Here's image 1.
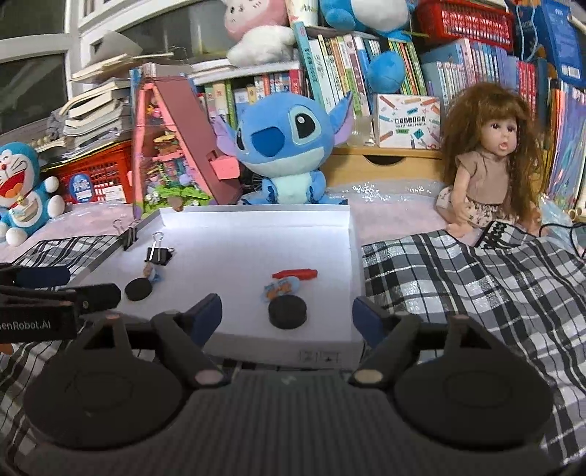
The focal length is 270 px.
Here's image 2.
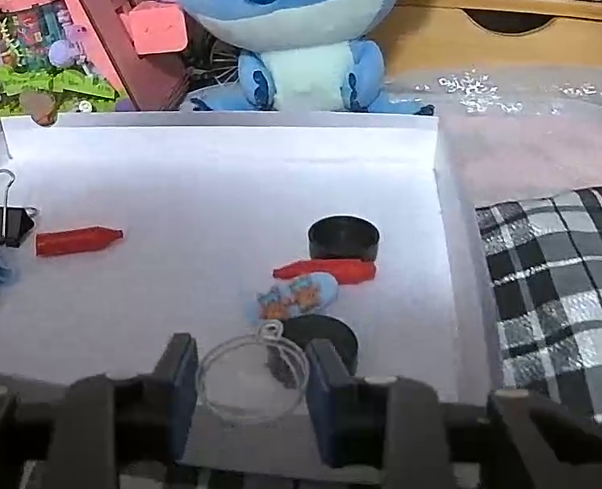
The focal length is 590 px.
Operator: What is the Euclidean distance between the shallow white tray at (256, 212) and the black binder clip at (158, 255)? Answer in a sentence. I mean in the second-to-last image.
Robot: The distance from the shallow white tray at (256, 212) to the black binder clip at (158, 255) is 14.5 cm.
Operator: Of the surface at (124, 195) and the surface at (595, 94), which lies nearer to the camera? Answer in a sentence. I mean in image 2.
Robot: Of the surface at (124, 195) and the surface at (595, 94), the shallower in depth is the surface at (124, 195).
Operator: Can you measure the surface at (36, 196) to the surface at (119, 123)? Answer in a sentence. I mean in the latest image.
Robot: Measured point to point, the surface at (36, 196) and the surface at (119, 123) are 7.4 cm apart.
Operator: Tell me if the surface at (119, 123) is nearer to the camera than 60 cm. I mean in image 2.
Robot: Yes
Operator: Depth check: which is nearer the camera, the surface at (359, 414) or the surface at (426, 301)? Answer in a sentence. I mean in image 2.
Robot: Checking the surface at (359, 414) against the surface at (426, 301), the one with less depth is the surface at (359, 414).
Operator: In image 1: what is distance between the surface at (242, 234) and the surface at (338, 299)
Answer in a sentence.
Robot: The Euclidean distance from the surface at (242, 234) to the surface at (338, 299) measures 16.7 cm.
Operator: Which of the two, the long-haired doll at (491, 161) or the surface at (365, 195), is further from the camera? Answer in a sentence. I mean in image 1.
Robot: Of the two, the long-haired doll at (491, 161) and the surface at (365, 195), the farther is the surface at (365, 195).
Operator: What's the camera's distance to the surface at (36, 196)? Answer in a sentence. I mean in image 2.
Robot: The surface at (36, 196) is at a depth of 33.4 cm.
